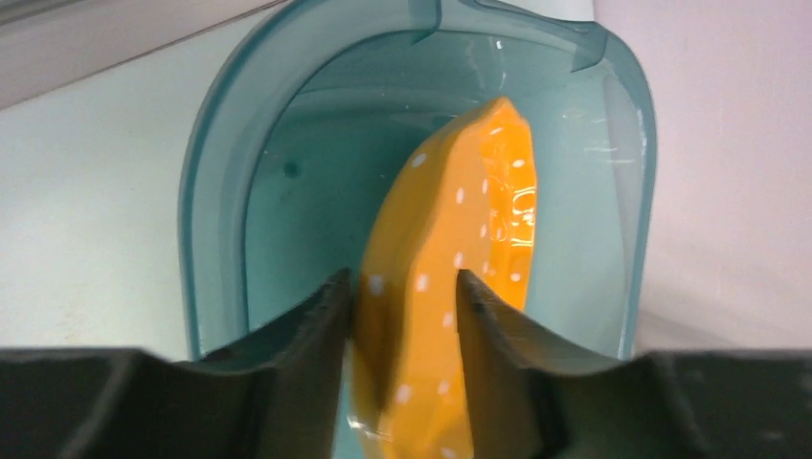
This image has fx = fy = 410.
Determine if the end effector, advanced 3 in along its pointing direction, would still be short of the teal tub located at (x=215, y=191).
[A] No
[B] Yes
[A] No
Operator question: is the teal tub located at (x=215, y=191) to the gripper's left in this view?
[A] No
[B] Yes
[B] Yes
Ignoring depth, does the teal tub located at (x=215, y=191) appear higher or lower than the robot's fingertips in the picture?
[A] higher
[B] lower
[A] higher
